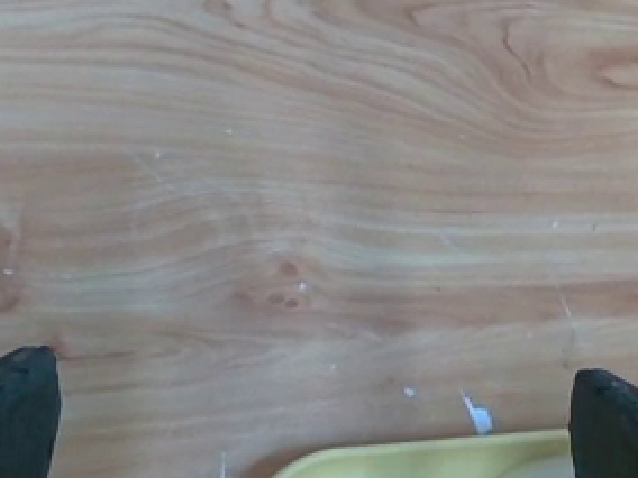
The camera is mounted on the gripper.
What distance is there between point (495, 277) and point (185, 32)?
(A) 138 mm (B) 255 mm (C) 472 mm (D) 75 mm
A
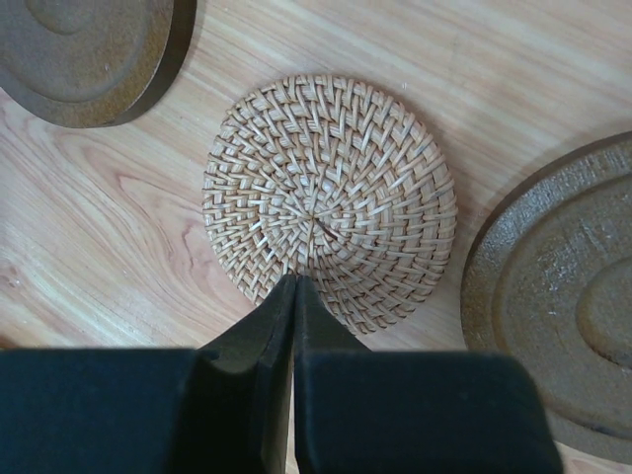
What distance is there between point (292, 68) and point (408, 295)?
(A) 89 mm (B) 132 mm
A
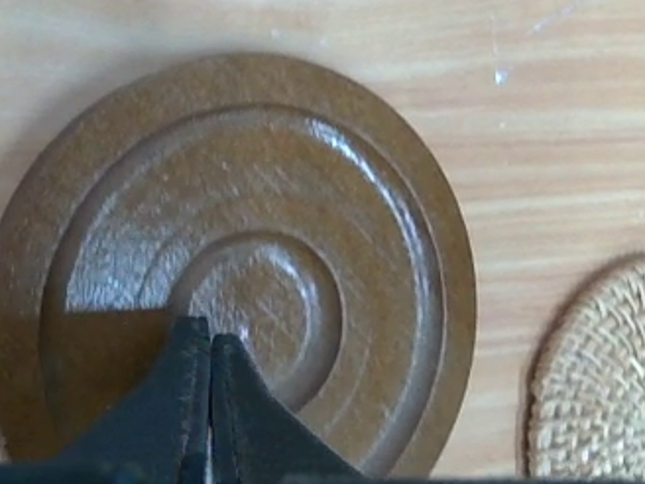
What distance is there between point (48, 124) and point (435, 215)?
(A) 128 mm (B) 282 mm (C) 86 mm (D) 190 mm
C
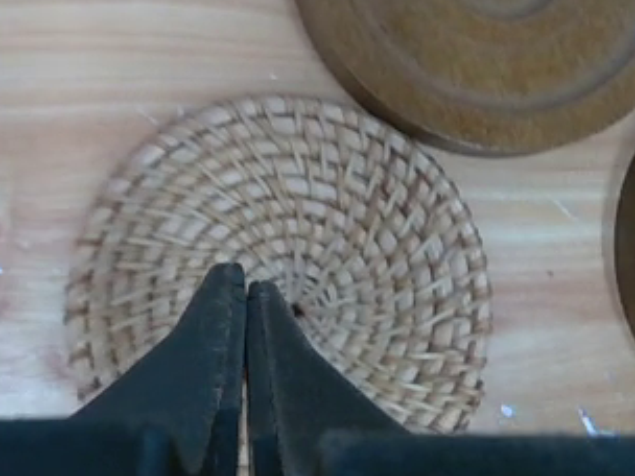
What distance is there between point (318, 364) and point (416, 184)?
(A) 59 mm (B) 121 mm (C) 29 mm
B
